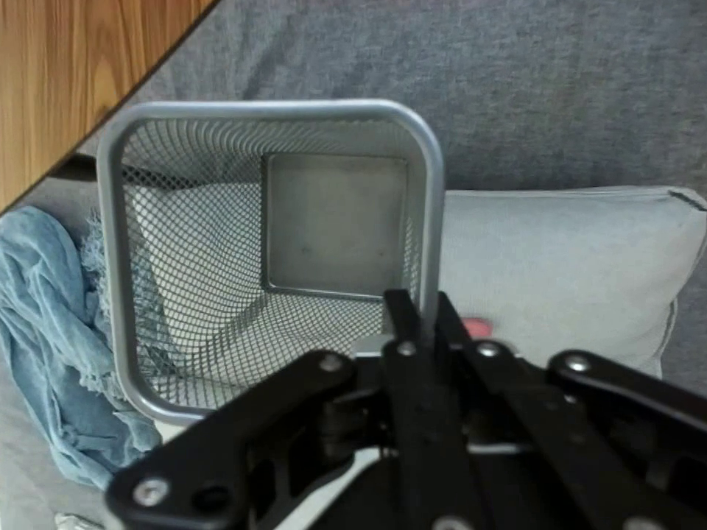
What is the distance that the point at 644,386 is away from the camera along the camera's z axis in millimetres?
115

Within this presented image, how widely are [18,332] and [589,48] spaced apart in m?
0.972

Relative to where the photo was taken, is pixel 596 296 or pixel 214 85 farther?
pixel 214 85

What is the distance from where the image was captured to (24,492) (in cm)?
110.5

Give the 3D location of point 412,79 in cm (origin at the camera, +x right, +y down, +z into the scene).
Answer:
(8.2, -26.4, 77.8)

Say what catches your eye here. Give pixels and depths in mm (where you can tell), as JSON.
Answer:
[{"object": "table", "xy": [7, 96], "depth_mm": 451}, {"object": "pillow", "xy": [570, 266], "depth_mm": 593}, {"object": "pen holder", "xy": [323, 228]}]

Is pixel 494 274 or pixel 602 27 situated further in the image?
pixel 602 27

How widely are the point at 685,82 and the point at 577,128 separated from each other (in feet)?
0.412

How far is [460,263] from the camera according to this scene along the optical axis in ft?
2.057

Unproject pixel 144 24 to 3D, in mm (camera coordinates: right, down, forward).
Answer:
(-133, -153, 338)

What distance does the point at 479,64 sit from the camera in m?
0.732

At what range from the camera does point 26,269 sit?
83.7cm

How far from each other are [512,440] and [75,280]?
901mm

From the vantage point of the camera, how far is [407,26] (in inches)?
30.18

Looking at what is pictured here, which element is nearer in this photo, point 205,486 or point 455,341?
point 205,486

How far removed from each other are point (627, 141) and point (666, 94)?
0.065m

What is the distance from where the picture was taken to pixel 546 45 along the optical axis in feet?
2.265

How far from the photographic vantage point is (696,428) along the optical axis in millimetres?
103
